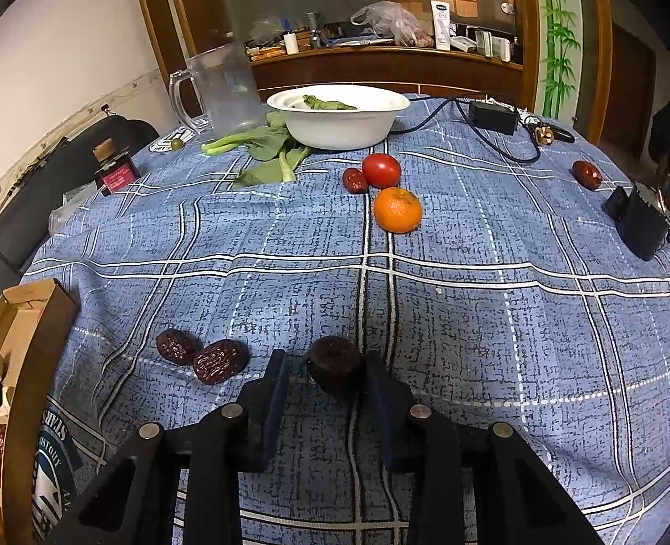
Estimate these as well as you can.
Operator: pixel column 438, row 415 further from lens than pixel column 419, row 361
Robot: No
Operator: Locate an orange with one point. Answer "NOT_FOUND" if you can't see it.
Robot: column 397, row 210
Operator: which of the dark red date at column 334, row 365 and pixel column 266, row 73 does the camera see from farther away
Answer "NOT_FOUND" if you can't see it.
Robot: Pixel column 266, row 73
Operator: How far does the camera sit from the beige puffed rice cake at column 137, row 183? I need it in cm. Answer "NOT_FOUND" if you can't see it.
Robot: NOT_FOUND
